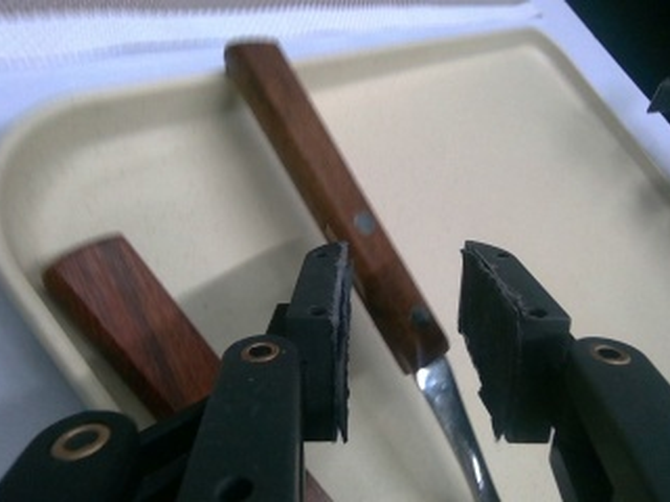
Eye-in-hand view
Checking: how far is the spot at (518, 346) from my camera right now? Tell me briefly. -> Around 7.1cm.
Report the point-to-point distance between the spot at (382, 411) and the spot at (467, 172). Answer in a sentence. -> The distance is about 12.1cm.
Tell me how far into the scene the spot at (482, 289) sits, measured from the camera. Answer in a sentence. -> I'd estimate 8.8cm.
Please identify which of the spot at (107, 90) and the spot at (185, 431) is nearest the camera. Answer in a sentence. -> The nearer one is the spot at (185, 431).
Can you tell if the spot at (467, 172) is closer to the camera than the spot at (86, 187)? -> Nope.
